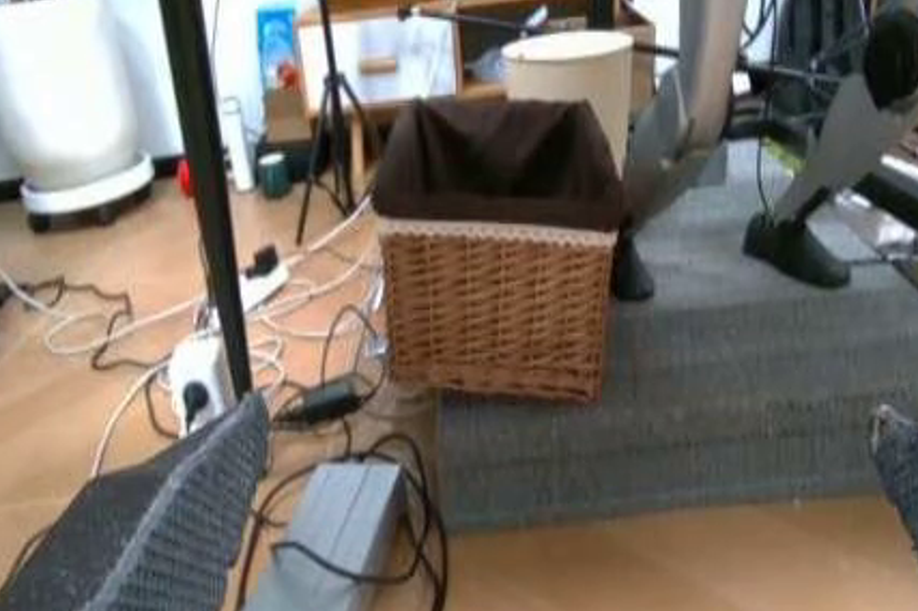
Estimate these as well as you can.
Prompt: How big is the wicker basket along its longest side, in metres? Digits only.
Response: 0.291

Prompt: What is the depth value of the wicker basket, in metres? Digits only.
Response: 0.925

